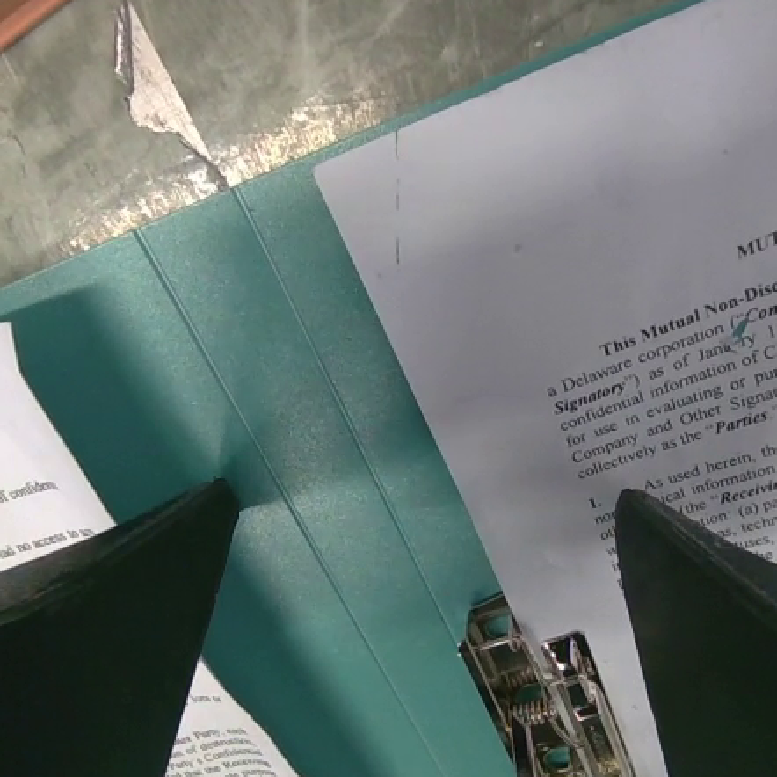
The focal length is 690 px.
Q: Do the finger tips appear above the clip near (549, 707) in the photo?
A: yes
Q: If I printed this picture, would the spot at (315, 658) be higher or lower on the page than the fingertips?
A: lower
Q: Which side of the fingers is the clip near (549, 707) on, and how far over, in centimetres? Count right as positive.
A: 3.2
